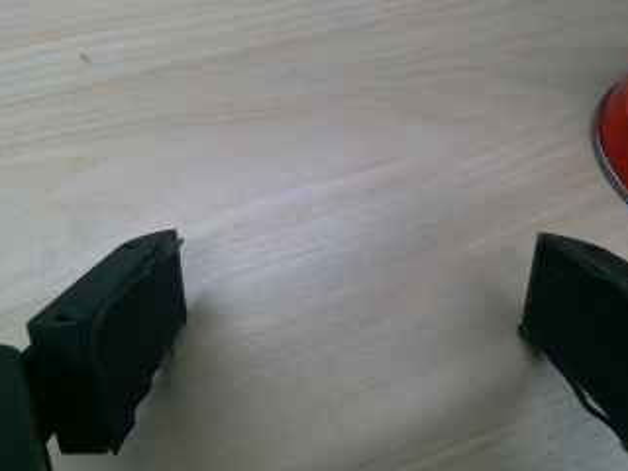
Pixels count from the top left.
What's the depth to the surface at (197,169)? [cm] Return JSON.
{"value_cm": 12.4}
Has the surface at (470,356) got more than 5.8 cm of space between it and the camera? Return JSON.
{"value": true}
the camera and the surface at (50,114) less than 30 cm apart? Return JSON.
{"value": true}
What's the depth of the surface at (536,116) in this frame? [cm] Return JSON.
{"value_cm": 13.3}
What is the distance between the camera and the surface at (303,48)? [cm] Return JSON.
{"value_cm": 14.8}
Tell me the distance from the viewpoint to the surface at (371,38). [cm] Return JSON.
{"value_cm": 15.0}
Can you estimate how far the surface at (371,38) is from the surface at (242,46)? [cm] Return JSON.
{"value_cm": 4.6}
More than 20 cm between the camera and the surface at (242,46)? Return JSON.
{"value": false}
